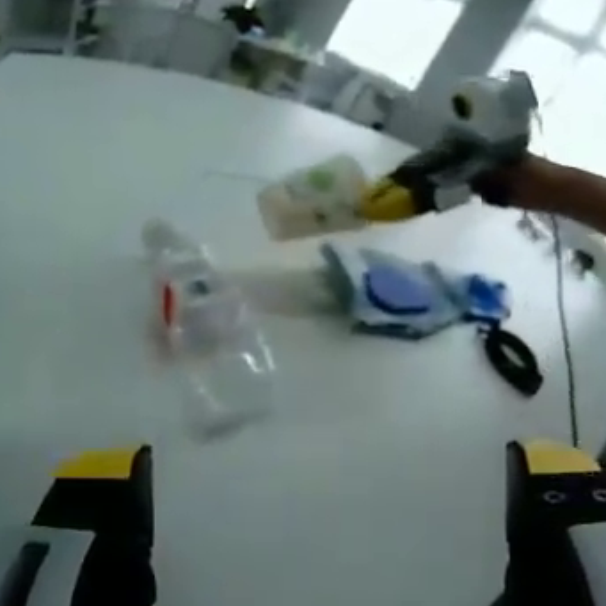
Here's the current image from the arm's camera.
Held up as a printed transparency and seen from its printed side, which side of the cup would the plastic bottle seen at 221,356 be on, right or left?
Left

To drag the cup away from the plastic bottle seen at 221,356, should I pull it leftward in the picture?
No

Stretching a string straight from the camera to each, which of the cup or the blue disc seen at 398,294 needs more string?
The blue disc

